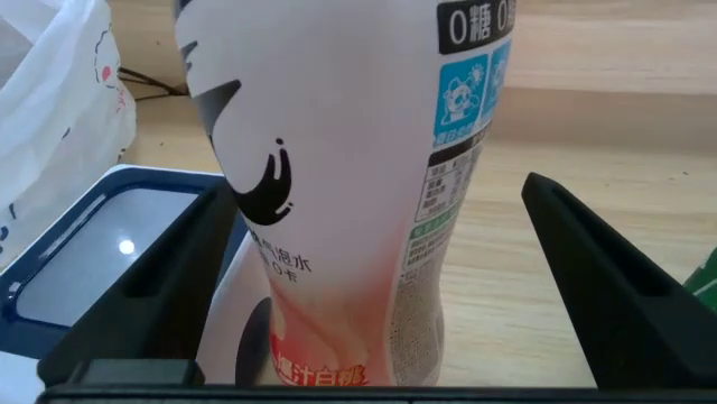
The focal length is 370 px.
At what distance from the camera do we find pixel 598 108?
0.38 meters

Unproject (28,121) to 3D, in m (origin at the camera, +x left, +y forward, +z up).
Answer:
(0.199, 0.219, 0.048)

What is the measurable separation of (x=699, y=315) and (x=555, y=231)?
38mm

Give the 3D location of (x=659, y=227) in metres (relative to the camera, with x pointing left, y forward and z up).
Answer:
(-0.202, 0.247, -0.017)

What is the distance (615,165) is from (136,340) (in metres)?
0.36

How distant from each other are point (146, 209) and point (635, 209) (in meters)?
0.31

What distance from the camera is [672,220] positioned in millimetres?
251

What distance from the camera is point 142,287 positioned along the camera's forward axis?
79mm

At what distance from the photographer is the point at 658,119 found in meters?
0.36

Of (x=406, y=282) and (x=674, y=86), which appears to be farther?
(x=674, y=86)

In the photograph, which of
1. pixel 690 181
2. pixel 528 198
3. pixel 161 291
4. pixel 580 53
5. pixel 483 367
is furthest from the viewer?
pixel 580 53

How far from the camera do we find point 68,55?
0.759ft

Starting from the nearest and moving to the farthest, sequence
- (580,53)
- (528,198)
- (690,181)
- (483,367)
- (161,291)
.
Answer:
(161,291) → (528,198) → (483,367) → (690,181) → (580,53)

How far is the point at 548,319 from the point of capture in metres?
0.20

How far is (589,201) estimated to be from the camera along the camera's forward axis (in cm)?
27.1

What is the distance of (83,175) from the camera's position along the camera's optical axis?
0.855ft

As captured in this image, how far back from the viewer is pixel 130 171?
0.19 m

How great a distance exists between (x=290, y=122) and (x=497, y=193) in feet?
0.83

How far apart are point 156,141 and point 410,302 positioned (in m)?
0.36

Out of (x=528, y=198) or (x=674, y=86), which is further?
(x=674, y=86)

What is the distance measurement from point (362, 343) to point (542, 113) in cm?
35.6

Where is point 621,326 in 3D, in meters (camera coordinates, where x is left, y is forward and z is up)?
(-0.056, 0.079, -0.027)
